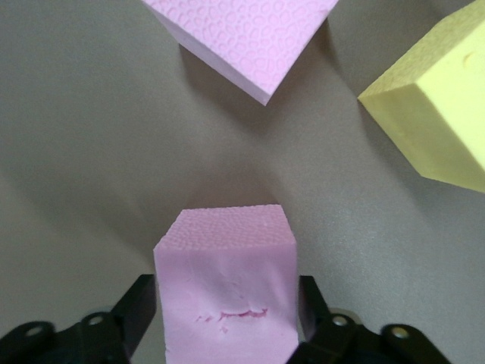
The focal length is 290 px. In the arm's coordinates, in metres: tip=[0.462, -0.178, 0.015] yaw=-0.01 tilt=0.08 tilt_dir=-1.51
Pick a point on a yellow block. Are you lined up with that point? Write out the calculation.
Yellow block: pixel (427, 101)
Going straight down, the gripper lands at: (226, 296)
Gap right in the picture: about 0.082 m
Gap up in the picture: about 0.100 m
Picture right, in the arm's axes = (cos(yaw), sin(yaw)) = (cos(-0.01), sin(-0.01)) = (1.000, -0.010)
Picture up, in the arm's axes = (-sin(yaw), cos(yaw)) = (0.010, 1.000)
Move = gap right * picture right + gap up * picture up = 0.082 * (1.000, -0.010) + 0.100 * (0.010, 1.000) = (0.083, 0.099) m
New position = tip + move = (0.462, -0.178) + (0.083, 0.099) = (0.545, -0.079) m
Distance to move = sqrt(0.083^2 + 0.099^2) = 0.129 m
Lined up (within 0.02 m)? 0.129 >= 0.02, so no
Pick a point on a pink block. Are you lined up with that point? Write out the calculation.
Pink block: pixel (226, 261)
Going straight down, the gripper lands at: (226, 296)
Gap right in the picture: about 0.004 m
Gap up in the picture: about 0.038 m
Picture right, in the arm's axes = (cos(yaw), sin(yaw)) = (cos(-0.01), sin(-0.01)) = (1.000, -0.010)
Picture up, in the arm's axes = (-sin(yaw), cos(yaw)) = (0.010, 1.000)
Move = gap right * picture right + gap up * picture up = 0.004 * (1.000, -0.010) + 0.038 * (0.010, 1.000) = (0.004, 0.038) m
New position = tip + move = (0.462, -0.178) + (0.004, 0.038) = (0.466, -0.140) m
Distance to move = sqrt(0.004^2 + 0.038^2) = 0.038 m
Lined up (within 0.02 m)? 0.038 >= 0.02, so no
